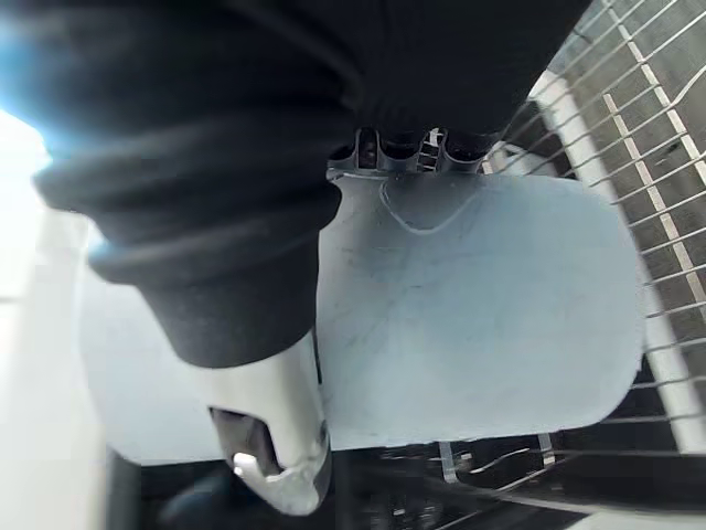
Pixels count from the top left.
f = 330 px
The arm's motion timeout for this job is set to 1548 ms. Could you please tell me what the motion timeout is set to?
1548 ms
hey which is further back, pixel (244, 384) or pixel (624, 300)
pixel (624, 300)
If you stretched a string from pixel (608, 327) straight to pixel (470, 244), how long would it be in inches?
2.0 inches
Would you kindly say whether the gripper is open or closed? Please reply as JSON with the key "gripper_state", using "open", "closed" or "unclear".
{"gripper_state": "unclear"}
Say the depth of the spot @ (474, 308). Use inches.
3.5 inches
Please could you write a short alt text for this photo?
Robot wrist view of a pale rounded panel beside wire mesh
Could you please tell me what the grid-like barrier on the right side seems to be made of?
Metal wire
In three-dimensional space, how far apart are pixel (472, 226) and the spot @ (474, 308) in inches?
0.9 inches
